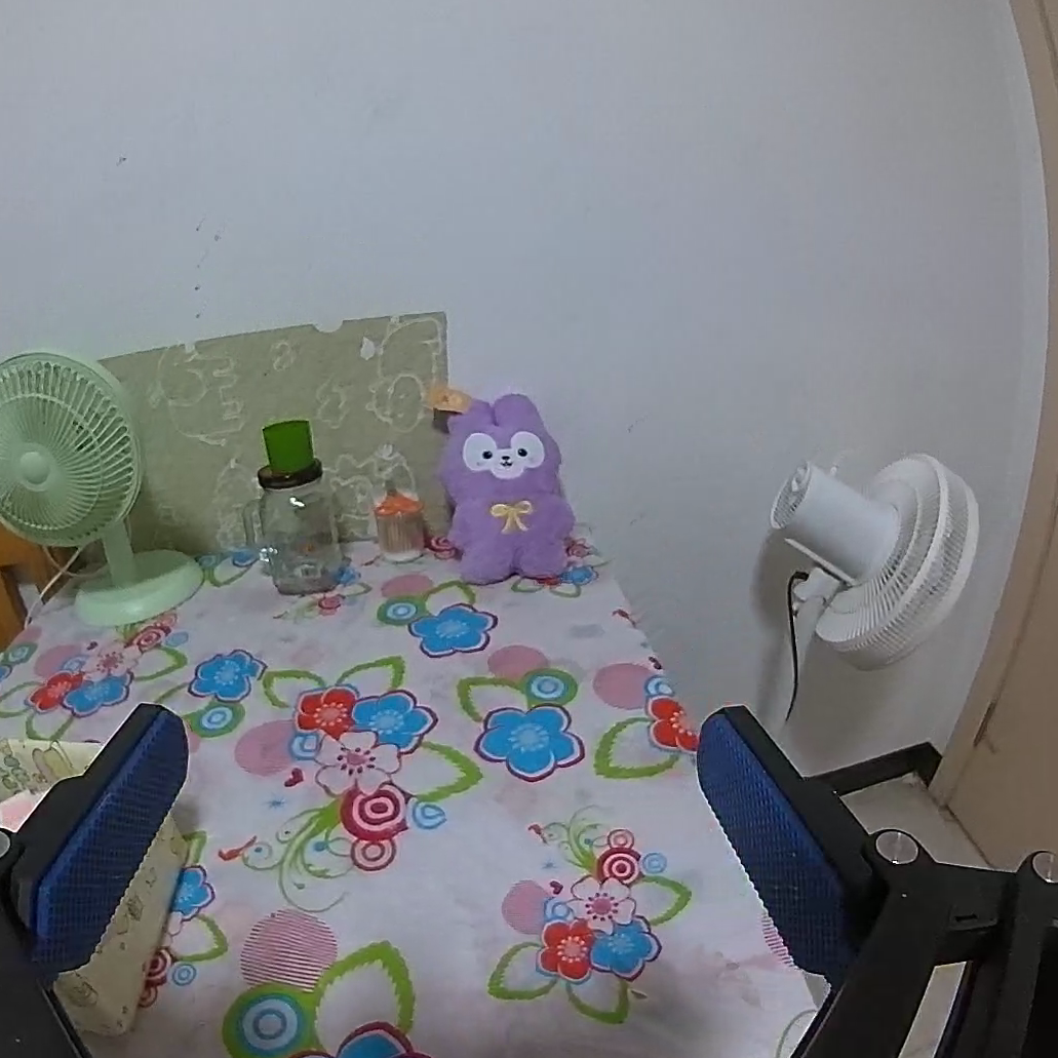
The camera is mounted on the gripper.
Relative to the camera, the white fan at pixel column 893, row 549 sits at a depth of 0.62 metres.
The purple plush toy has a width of 0.12 metres.
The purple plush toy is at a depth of 0.68 metres.
